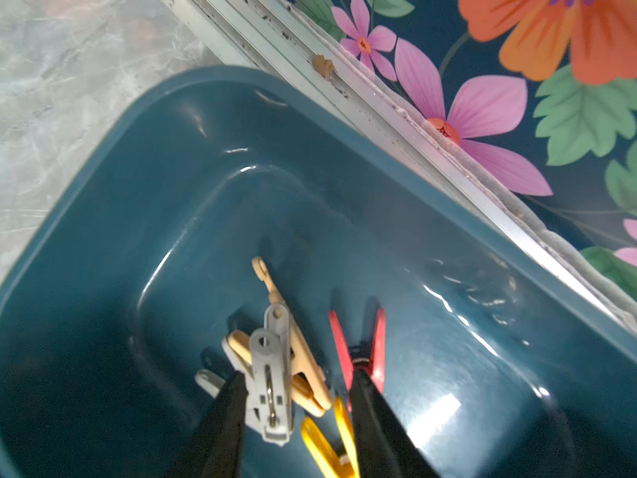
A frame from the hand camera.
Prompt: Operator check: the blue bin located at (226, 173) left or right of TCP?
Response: Left.

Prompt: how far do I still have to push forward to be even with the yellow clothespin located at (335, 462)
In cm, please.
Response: 1.0 centimetres.

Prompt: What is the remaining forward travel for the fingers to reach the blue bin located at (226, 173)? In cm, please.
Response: 8.8 centimetres.

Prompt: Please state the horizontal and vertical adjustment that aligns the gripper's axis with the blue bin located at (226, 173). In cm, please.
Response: 3.8 centimetres to the left and 4.8 centimetres up.

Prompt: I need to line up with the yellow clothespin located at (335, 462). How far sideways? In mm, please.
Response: 21 millimetres to the right.

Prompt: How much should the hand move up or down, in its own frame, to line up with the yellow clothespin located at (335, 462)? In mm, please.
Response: 67 millimetres down.

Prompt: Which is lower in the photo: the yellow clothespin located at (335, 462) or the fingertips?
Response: The yellow clothespin located at (335, 462).

